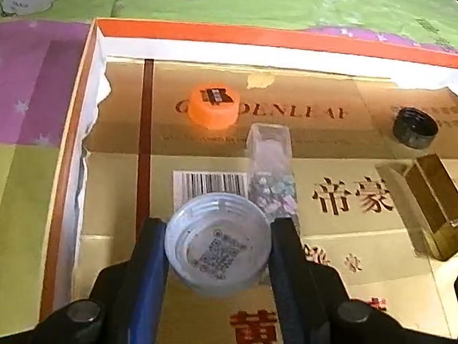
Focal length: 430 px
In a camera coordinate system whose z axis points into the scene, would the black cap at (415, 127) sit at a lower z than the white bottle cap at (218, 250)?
no
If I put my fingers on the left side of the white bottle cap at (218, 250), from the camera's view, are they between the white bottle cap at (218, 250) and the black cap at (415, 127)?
no
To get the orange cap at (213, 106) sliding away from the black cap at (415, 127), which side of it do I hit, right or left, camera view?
right
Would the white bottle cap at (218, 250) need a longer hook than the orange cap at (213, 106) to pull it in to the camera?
no
